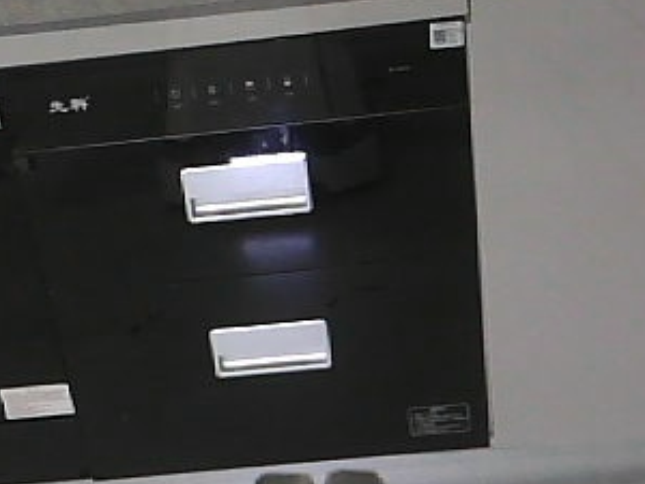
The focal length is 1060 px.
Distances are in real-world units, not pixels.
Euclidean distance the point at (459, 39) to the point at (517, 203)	0.23 meters
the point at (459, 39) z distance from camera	1.29 meters
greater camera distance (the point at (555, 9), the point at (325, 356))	the point at (325, 356)
